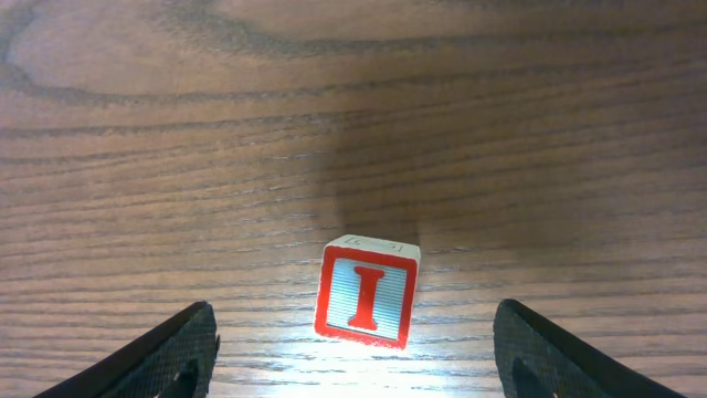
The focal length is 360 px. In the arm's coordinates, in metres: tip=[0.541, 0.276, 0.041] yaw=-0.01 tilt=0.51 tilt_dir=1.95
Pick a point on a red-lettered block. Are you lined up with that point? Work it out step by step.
Red-lettered block: pixel (369, 266)
Spot straight below the gripper: (358, 316)
Error right in the image: about 0.003 m
Error up in the image: about 0.014 m
Image right, in the arm's axes = (cos(yaw), sin(yaw)) = (cos(-0.01), sin(-0.01)) = (1.000, -0.010)
Image up, in the arm's axes = (-sin(yaw), cos(yaw)) = (0.010, 1.000)
Move = error right * image right + error up * image up = 0.003 * (1.000, -0.010) + 0.014 * (0.010, 1.000) = (0.003, 0.014) m
Target = tip + move = (0.541, 0.276) + (0.003, 0.014) = (0.544, 0.290) m
Distance to move = sqrt(0.003^2 + 0.014^2) = 0.014 m
Lined up (within 0.02 m)? 0.014 < 0.02, so yes
